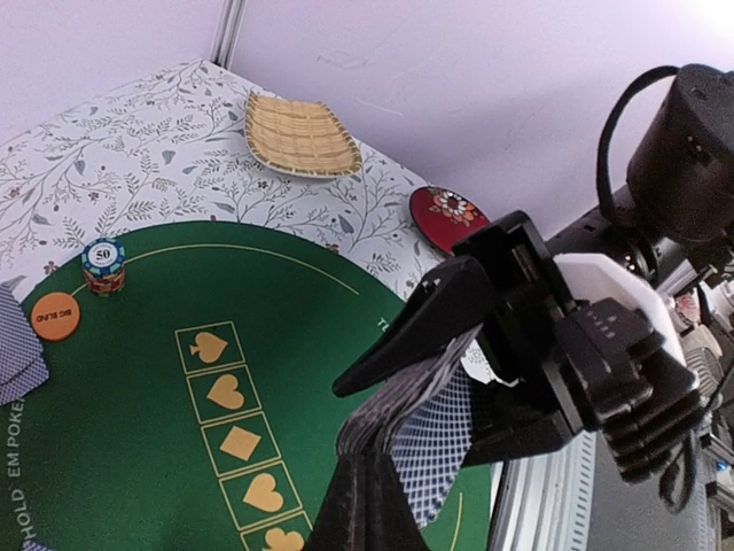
Which side should the gripper move toward to decrease its distance from the playing card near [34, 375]?
Answer: Left.
Assuming the gripper stays put, which way should the orange button disc be moved to align with it? Answer left or right.
Answer: Right.
If the gripper moves 0.07 meters straight forward, do its fingertips undershoot the position level with the orange button disc?
Answer: Yes.
